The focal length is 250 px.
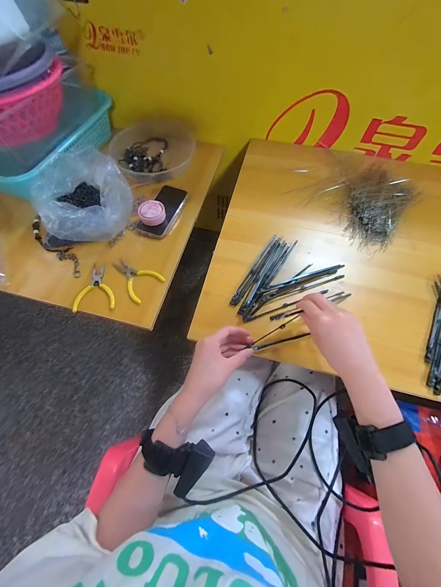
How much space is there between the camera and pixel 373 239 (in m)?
0.52

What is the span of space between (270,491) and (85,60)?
1003 millimetres

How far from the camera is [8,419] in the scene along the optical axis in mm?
841

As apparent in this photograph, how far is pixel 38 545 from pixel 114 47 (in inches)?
36.50

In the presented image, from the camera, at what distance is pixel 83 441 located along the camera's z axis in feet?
2.67

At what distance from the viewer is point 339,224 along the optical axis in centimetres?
54.6

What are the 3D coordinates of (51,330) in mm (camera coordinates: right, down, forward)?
(-666, 147, 972)

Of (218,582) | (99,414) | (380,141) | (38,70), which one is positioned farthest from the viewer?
(99,414)

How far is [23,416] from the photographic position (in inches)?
33.25

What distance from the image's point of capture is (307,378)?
480mm

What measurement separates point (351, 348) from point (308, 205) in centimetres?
37.4

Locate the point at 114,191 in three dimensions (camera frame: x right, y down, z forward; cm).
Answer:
(-22.9, -22.1, 53.1)

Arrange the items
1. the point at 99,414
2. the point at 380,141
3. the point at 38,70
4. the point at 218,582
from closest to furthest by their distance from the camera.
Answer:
the point at 218,582 < the point at 38,70 < the point at 380,141 < the point at 99,414

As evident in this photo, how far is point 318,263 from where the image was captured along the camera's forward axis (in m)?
0.50

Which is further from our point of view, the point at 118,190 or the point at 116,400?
the point at 116,400

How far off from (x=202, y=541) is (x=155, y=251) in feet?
1.59

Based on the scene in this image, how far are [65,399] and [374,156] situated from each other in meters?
1.22

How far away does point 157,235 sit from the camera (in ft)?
1.89

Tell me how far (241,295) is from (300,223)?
0.735 feet

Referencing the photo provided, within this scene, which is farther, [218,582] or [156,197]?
[156,197]

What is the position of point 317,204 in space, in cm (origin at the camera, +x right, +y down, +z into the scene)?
(22.4, -20.7, 57.2)

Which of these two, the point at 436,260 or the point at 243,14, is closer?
the point at 436,260

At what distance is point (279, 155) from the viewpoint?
65.0 cm
